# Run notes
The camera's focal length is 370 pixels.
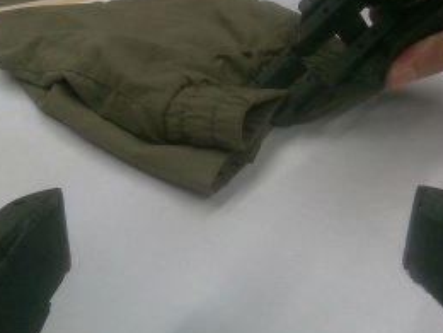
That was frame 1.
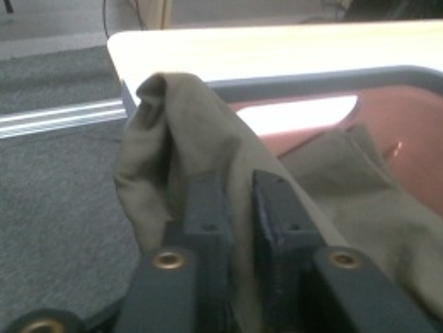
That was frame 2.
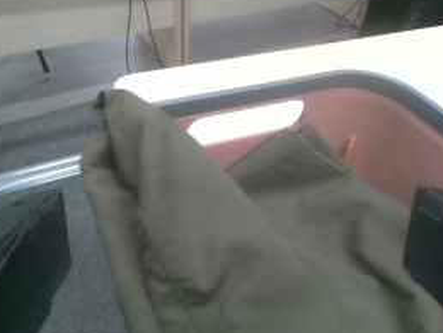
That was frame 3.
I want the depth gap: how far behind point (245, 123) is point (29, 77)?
51.4 in

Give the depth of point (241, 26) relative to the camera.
81.1 in

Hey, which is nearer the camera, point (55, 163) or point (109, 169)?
Point (109, 169)

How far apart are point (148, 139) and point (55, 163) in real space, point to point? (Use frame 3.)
44.9 in

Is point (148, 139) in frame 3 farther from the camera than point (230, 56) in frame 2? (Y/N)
N

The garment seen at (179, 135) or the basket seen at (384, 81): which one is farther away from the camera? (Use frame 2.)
The basket

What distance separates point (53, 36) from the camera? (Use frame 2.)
54.3 in

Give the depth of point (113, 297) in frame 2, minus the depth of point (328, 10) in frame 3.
-58.4 in

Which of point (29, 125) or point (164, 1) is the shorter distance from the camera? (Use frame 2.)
Point (29, 125)

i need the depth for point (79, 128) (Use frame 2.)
43.6 in

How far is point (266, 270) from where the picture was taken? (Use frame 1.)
6.7 in

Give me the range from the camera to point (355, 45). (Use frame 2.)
17.7 in

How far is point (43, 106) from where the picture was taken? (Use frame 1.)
9.6 in

